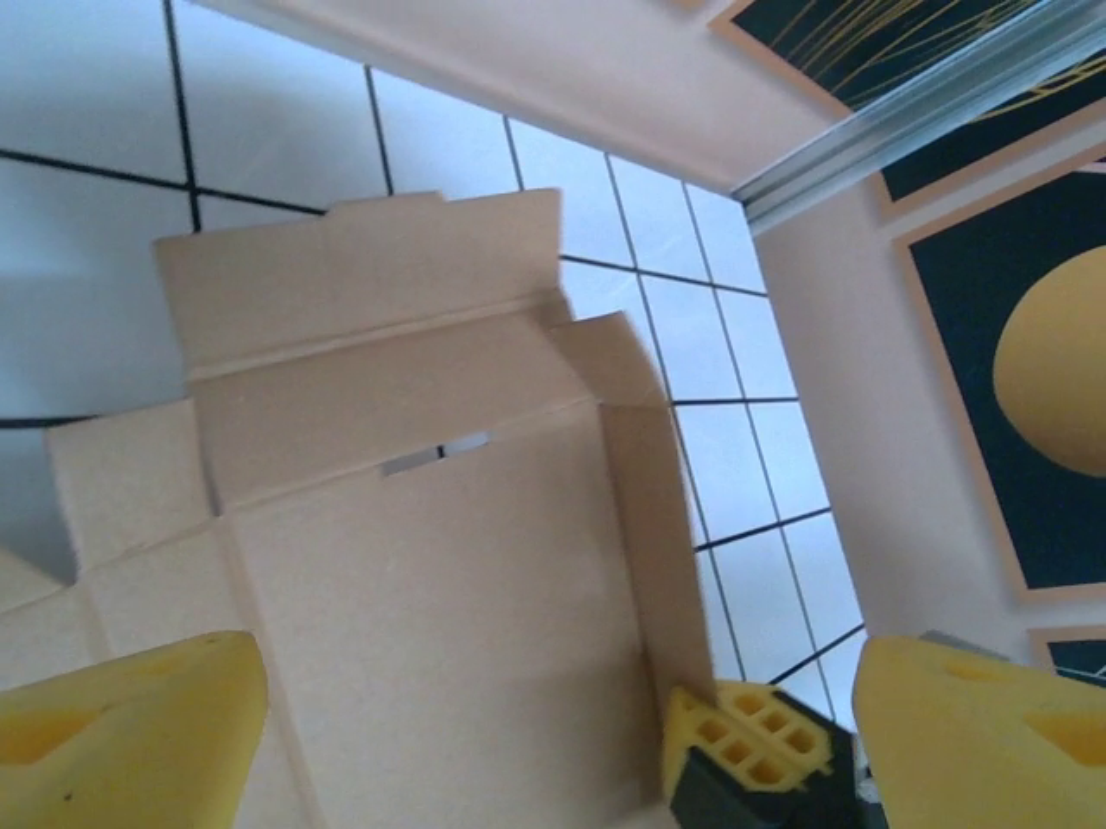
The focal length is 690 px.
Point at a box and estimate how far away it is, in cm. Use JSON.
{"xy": [477, 617], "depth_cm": 24.8}
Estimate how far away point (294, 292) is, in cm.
20.2
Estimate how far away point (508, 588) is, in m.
0.254
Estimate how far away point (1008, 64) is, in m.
0.535
